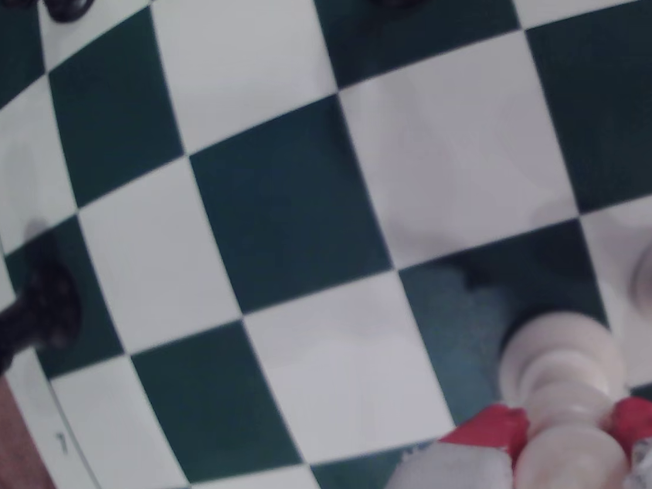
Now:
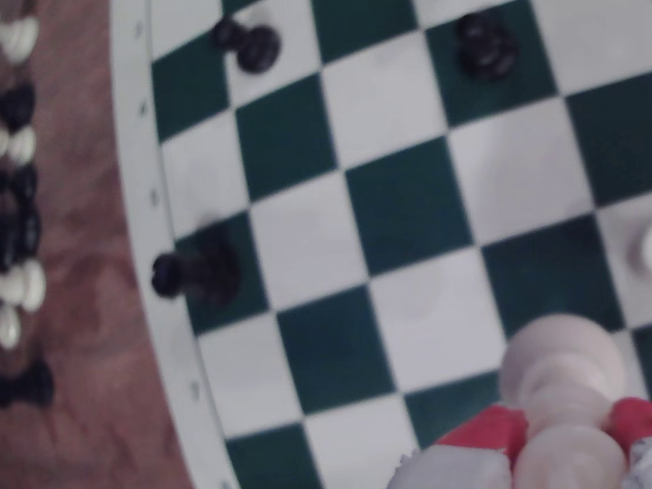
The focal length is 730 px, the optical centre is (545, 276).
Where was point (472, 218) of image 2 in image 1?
[384, 226]
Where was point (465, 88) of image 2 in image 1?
[364, 20]
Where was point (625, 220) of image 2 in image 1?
[626, 231]
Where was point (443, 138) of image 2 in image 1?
[333, 100]
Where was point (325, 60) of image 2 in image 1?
out of view
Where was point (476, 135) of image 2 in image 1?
[388, 96]
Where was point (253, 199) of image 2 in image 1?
[81, 200]
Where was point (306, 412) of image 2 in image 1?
[191, 479]
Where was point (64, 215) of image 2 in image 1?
out of view
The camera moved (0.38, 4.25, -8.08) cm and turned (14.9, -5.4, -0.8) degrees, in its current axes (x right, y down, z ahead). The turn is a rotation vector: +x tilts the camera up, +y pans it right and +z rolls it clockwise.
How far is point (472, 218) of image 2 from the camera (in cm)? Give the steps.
Same point in image 1: (384, 226)
Lens distortion: small
Without the rotation = (384, 226) rotated by (-14.9, 5.4, 0.8) degrees = (453, 415)
Parallax in y = 415 − 218 = 197 px
Pixels from centre = 415 − 276 = 139 px
Depth = (focal length × move down − pixels from centre × move ahead) / parallax = (730 × 4.25 − 139 × (-8.08)) / 197 = (3102.5 − (-1123.12)) / 197 = 4225.62 / 197 = 21.4 cm
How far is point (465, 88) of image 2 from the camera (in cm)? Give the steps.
Same point in image 1: (364, 20)
Lens distortion: too large to triangulate
Estimated depth ≈ 21.4 cm
